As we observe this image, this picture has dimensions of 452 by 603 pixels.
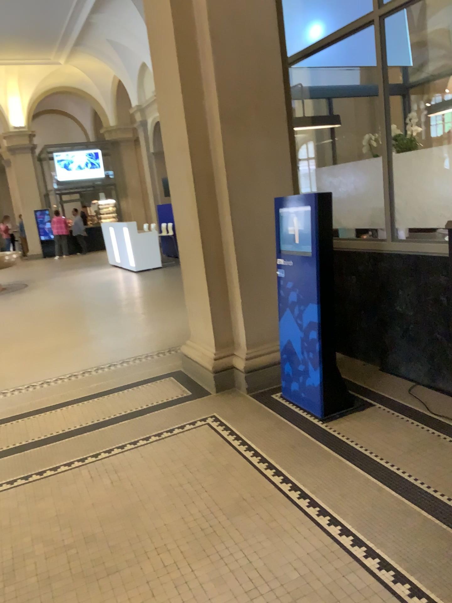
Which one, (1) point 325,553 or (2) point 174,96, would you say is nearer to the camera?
(1) point 325,553

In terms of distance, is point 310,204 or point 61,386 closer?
point 310,204

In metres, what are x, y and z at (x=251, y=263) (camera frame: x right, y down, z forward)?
(0.19, -0.27, 3.76)

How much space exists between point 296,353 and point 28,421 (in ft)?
6.66

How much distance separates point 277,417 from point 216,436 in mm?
442

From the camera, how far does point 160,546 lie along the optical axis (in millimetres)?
2186

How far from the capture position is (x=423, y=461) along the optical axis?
257 cm

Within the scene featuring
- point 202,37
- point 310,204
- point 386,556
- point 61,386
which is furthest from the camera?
point 61,386

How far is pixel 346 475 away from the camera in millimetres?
2535

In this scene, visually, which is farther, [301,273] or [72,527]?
[301,273]

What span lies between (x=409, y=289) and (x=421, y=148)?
94cm

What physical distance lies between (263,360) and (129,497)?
1609 millimetres

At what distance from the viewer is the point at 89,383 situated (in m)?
4.34

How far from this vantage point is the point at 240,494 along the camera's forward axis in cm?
249

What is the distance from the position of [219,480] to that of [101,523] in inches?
24.3

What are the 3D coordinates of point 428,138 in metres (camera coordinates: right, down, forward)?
(1.47, -1.17, 3.67)

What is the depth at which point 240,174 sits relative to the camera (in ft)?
11.8

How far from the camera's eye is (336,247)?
4.17 meters

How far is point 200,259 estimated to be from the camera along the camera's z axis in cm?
380

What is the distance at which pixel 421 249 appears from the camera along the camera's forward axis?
335 centimetres

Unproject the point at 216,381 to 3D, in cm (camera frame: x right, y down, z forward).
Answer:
(-8, 63, 388)

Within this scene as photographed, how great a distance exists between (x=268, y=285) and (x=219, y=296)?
39cm

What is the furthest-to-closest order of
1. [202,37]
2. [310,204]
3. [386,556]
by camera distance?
[202,37]
[310,204]
[386,556]
